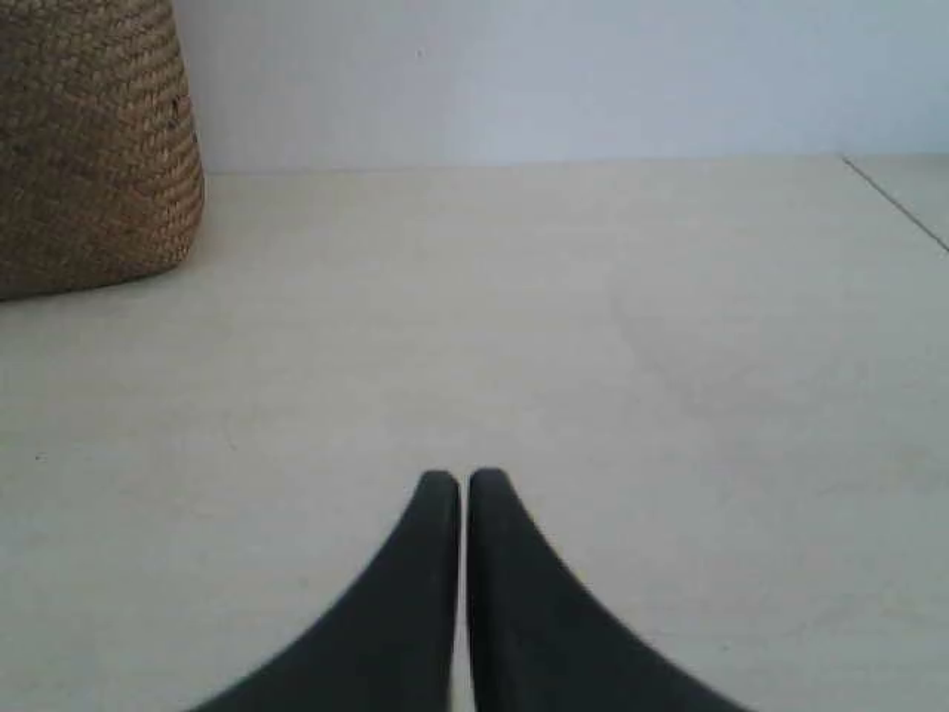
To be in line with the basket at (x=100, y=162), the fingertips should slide 0.220 meters to the left.
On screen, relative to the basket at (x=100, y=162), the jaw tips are lower.
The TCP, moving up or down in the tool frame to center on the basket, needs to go 0.007 meters up.
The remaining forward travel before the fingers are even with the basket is 0.353 meters.
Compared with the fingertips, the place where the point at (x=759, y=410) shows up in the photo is higher.
